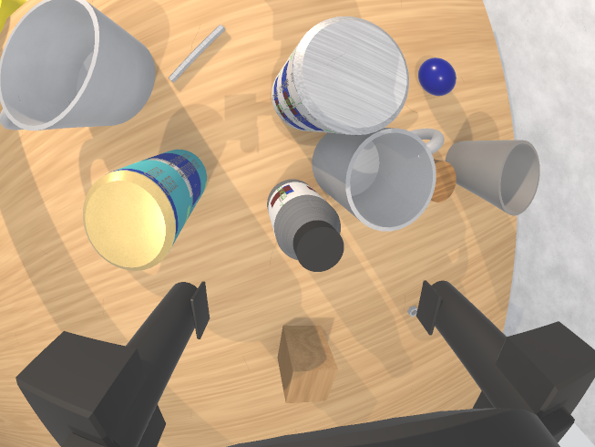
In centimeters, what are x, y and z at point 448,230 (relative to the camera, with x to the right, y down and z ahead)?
(18.8, 0.9, 31.9)

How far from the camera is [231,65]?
21.9 centimetres

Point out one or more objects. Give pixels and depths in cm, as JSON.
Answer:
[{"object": "block", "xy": [305, 364], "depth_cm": 26.2}, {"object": "can", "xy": [143, 208], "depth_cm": 11.9}, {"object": "ball", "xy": [436, 77], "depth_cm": 21.9}, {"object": "bottle", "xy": [305, 225], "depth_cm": 17.5}, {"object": "mug", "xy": [379, 174], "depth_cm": 26.9}]

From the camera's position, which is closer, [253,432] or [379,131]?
[379,131]

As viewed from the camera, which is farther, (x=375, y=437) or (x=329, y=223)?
(x=329, y=223)

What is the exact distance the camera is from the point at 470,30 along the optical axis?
9.44 inches

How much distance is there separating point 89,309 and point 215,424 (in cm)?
27.2

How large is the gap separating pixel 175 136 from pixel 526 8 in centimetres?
59.8

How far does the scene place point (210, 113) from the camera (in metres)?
0.231

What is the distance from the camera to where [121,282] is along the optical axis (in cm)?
26.5

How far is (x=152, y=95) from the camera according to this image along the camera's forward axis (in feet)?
0.702

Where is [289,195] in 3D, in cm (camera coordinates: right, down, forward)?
(-0.6, -2.1, 21.3)

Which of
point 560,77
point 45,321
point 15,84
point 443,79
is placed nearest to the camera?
point 15,84

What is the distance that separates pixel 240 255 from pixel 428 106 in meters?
0.253

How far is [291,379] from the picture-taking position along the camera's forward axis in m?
0.255

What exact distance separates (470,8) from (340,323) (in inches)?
16.80

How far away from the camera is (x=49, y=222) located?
0.745ft

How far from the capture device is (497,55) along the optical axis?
0.255m
